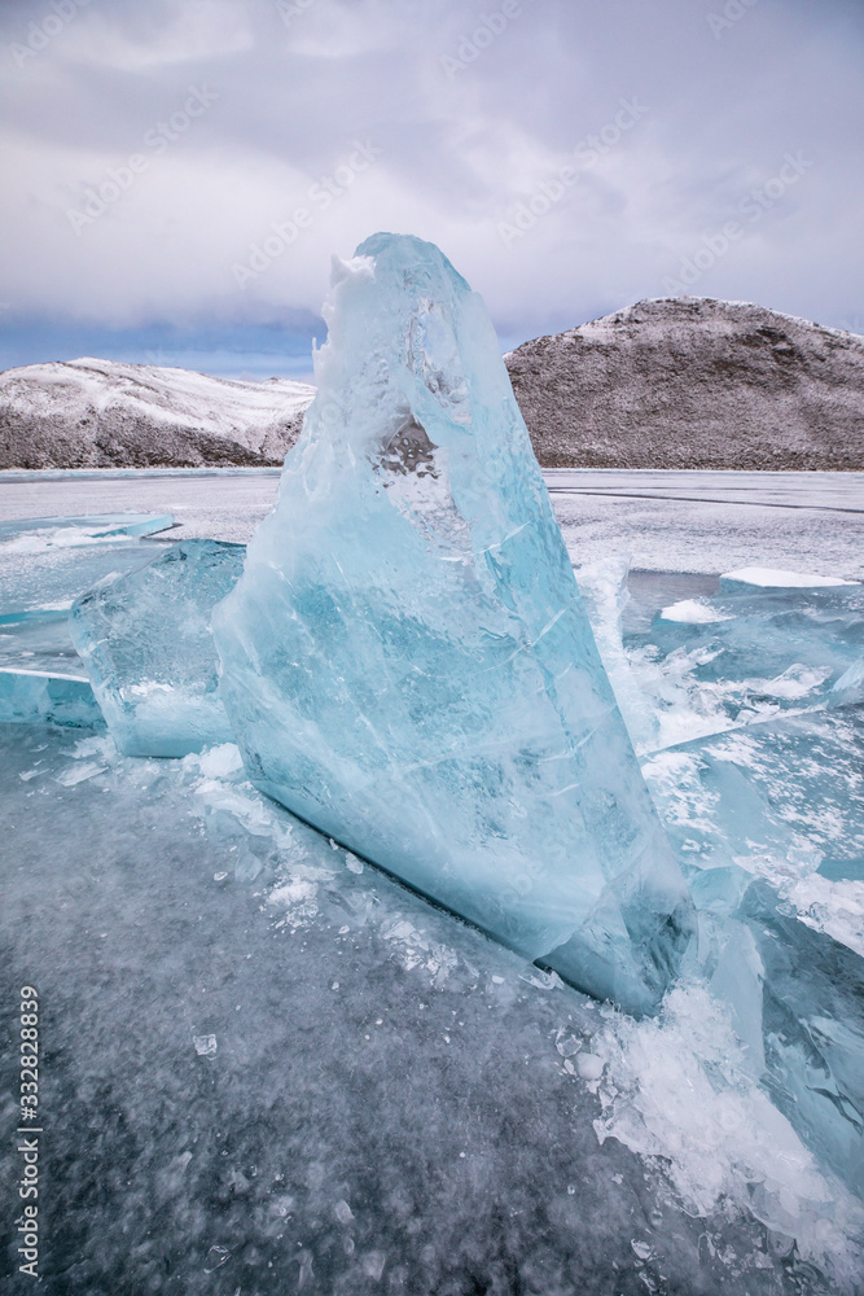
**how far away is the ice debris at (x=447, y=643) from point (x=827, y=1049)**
About 27.5 in.

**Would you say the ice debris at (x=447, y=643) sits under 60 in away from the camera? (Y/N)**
Y.

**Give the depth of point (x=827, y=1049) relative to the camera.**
About 34.0 in.

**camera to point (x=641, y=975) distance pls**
About 37.8 in.

